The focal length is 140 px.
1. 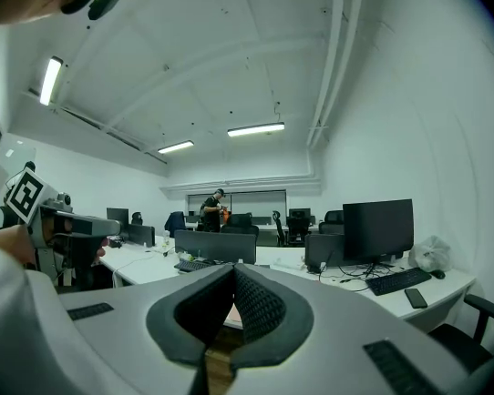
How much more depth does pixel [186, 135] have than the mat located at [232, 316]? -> 2.95 m
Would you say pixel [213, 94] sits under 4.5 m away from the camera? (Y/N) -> Y
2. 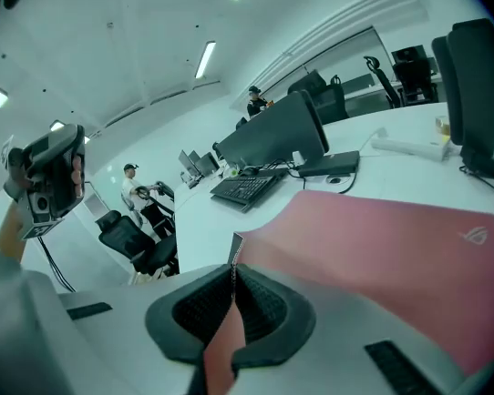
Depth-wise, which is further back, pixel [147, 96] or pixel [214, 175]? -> Pixel [147, 96]
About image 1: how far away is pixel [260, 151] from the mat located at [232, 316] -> 4.10 m
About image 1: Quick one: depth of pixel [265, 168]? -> 4.00 m
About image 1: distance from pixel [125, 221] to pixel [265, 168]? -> 3.56 m
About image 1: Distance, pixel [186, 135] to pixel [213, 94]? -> 1.60 m
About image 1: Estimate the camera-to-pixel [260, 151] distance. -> 4.07 m
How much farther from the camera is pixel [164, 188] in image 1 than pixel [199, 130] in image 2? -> 0.91 m
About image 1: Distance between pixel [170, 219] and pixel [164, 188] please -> 3.09 m
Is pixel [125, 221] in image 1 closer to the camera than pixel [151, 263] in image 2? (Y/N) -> N
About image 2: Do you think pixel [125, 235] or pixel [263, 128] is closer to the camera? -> Pixel [263, 128]
